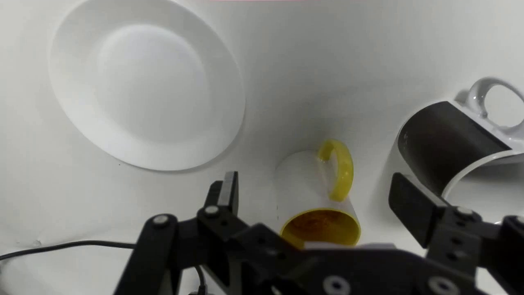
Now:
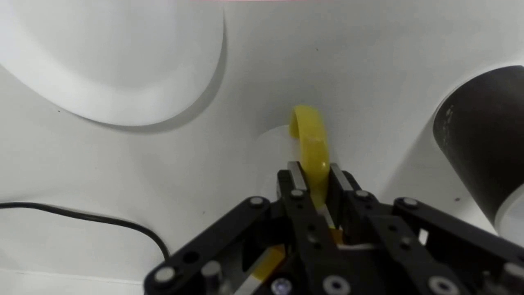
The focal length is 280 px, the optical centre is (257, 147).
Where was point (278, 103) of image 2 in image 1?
[284, 142]
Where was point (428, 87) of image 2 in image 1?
[388, 120]
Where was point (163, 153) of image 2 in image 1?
[199, 187]
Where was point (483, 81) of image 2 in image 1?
[424, 114]
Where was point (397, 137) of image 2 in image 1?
[374, 156]
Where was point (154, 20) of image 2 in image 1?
[195, 96]
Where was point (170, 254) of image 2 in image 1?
[204, 272]
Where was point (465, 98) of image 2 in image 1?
[414, 126]
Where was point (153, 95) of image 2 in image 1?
[194, 146]
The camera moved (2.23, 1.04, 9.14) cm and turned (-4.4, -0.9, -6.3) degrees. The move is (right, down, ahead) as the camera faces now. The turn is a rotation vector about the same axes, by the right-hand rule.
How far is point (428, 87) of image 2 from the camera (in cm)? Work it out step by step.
In image 1: (388, 120)
Lens distortion: small
Without the rotation = (388, 120) rotated by (4.4, 0.9, 6.3) degrees = (398, 113)
Disparity in x = 398 - 428 = -30 px
Pixels from centre = 398 - 257 = 141 px
Depth = (focal length · move right - pixels from centre · move ahead) / disparity = (280 · 2.23 - 141 · 9.14) / (-30) = (624.4 - 1288.74) / (-30) = -664.34 / (-30) = 22.1 cm
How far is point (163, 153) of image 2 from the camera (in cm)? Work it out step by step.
In image 1: (199, 187)
Lens distortion: small
Without the rotation = (199, 187) rotated by (4.4, 0.9, 6.3) degrees = (201, 159)
Disparity in x = 201 - 163 = 38 px
Pixels from centre = 201 - 257 = -56 px
Depth = (focal length · move right - pixels from centre · move ahead) / disparity = (280 · 2.23 - (-56) · 9.14) / 38 = (624.4 - (-511.84)) / 38 = 1136.24 / 38 = 29.9 cm
